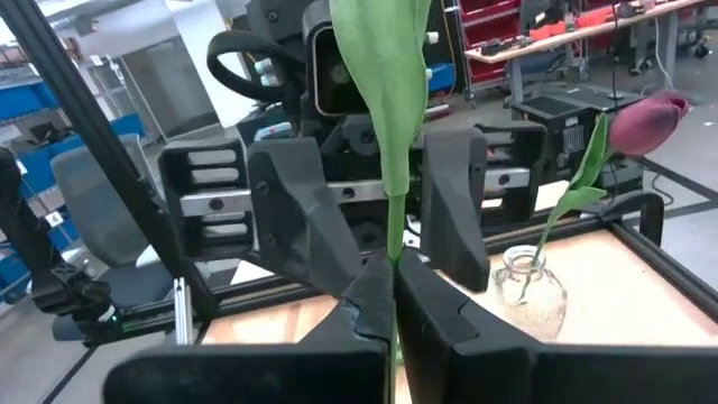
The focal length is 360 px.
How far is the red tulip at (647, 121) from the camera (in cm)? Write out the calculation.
Physical span ≈ 3.2 cm
Opposite edges: (638, 102), (659, 145)
Apparent span = √((659 - 638)² + (145 - 102)²) = 48 px
Depth = focal length × physical span / apparent span = 360 × 3.2 / 48 = 24.0 cm
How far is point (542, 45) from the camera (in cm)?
258.8
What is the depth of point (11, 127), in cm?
309.3
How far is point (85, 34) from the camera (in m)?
3.889
